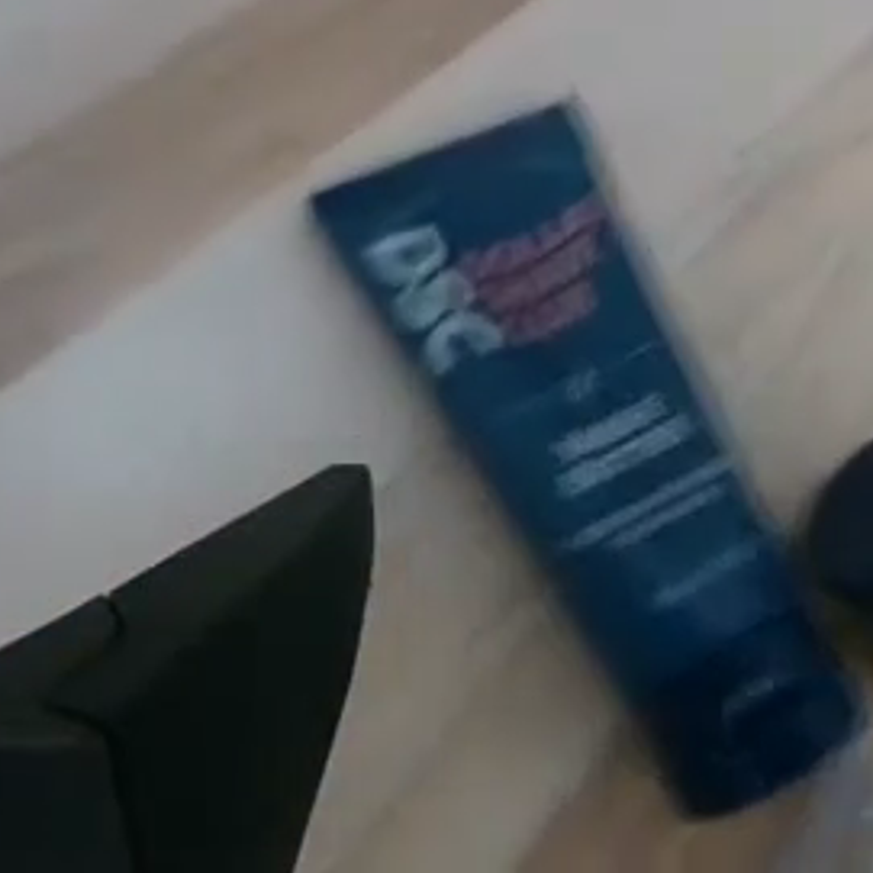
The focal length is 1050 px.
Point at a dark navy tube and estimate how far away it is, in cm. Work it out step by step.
Position in the image: (478, 236)
Opposite edges: (439, 150), (751, 800)
Span in pixels = √((751 - 439)² + (800 - 150)²) = 721 px
Physical span ≈ 10.2 cm
Depth = focal length · physical span / span in pixels = 1050 · 10.2 / 721 = 14.9 cm
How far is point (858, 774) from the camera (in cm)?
16.2
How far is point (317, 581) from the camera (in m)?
0.087
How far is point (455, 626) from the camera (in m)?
0.152
